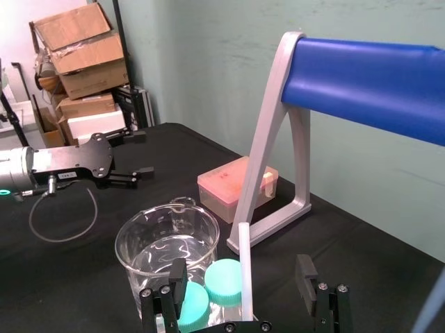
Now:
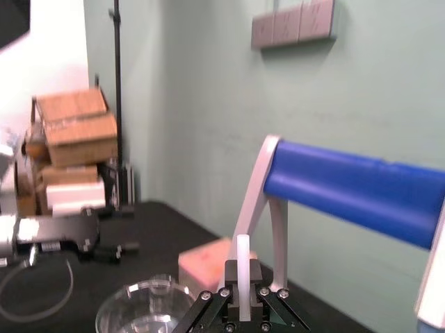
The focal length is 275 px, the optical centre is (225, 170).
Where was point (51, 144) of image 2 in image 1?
[61, 72]
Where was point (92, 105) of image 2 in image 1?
[94, 24]
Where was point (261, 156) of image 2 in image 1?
[277, 59]
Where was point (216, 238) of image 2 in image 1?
[235, 158]
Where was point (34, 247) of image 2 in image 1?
[51, 176]
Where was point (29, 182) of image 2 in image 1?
[52, 117]
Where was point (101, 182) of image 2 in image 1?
[118, 109]
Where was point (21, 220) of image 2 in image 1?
[34, 151]
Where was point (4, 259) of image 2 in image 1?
[30, 190]
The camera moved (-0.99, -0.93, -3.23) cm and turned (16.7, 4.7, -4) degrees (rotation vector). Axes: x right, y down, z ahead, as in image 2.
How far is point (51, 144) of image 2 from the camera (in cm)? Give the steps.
In image 1: (61, 72)
Lens distortion: small
Without the rotation = (61, 72) rotated by (-16.7, -4.7, 4) degrees = (45, 142)
Parallax in x = 45 - 51 = -6 px, too small to triangulate
Depth ≈ 155.5 cm
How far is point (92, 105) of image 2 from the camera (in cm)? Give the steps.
In image 1: (94, 24)
Lens distortion: small
Without the rotation = (94, 24) rotated by (-16.7, -4.7, 4) degrees = (88, 103)
Parallax in x = 88 - 92 = -4 px, too small to triangulate
Depth ≈ 165.9 cm
